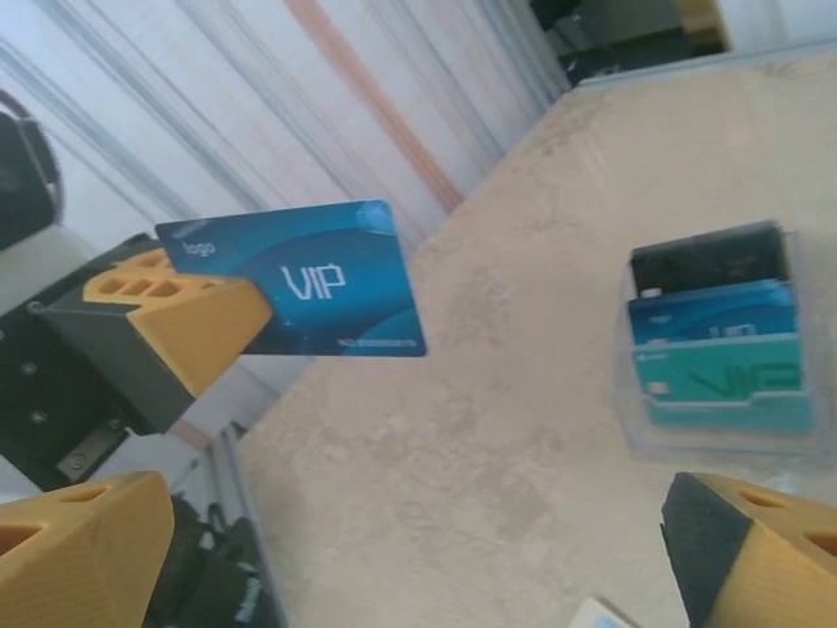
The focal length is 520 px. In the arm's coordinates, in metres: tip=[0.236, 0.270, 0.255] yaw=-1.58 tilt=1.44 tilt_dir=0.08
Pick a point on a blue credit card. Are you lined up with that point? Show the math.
Blue credit card: at (314, 281)
Going straight down, the gripper lands: below the picture
Offset right in the picture ≈ -0.030 m
Offset up in the picture ≈ 0.079 m
Picture right, in the arm's axes = (cos(yaw), sin(yaw)) = (cos(-1.58), sin(-1.58)) = (-0.009, -1.000)
Picture up, in the arm's axes = (-sin(yaw), cos(yaw)) = (1.000, -0.009)
Move = offset right * picture right + offset up * picture up = -0.030 * (-0.009, -1.000) + 0.079 * (1.000, -0.009) = (0.079, 0.029) m
Goal = tip + move = (0.236, 0.270) + (0.079, 0.029) = (0.315, 0.299) m
Distance to move = sqrt(0.079^2 + 0.029^2) = 0.084 m
Lined up (within 0.02 m)? 0.084 >= 0.02, so no
